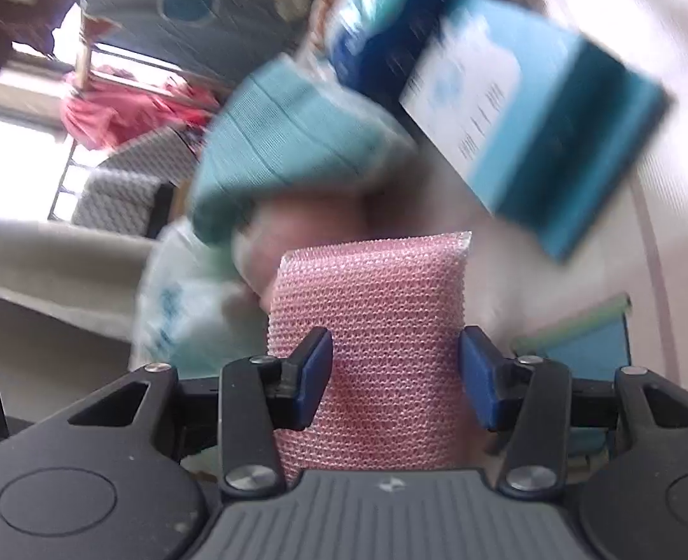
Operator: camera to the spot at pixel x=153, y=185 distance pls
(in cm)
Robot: 143 centimeters
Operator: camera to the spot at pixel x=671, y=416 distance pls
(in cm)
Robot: 7 centimeters
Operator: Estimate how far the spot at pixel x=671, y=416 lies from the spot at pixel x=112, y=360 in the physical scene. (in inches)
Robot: 47 inches
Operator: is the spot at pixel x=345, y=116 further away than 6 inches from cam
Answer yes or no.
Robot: yes
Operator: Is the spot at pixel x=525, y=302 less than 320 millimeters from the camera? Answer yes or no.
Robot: yes
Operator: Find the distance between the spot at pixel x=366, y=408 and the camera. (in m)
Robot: 0.14 meters
